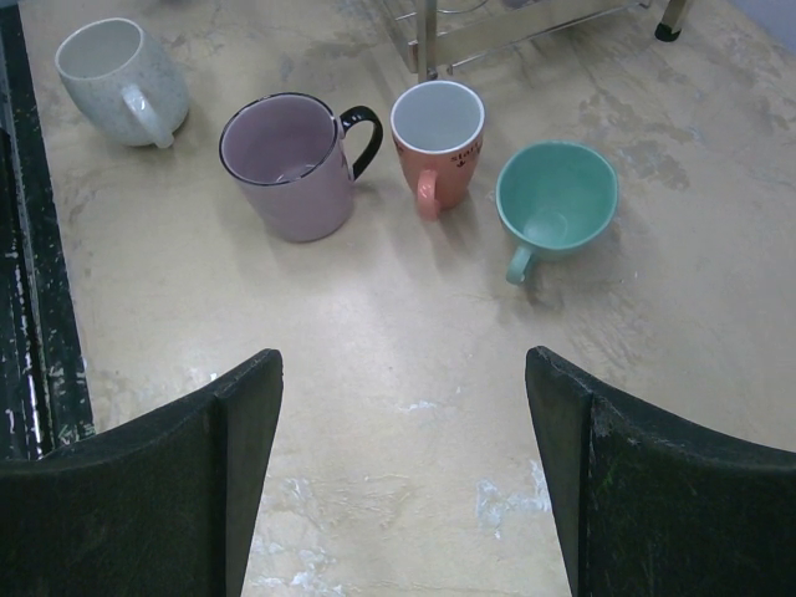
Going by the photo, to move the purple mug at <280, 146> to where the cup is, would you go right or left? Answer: Right
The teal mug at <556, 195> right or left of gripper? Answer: Right
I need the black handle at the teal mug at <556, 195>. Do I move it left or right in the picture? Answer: Right
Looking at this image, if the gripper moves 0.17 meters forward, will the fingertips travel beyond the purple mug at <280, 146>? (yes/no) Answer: No
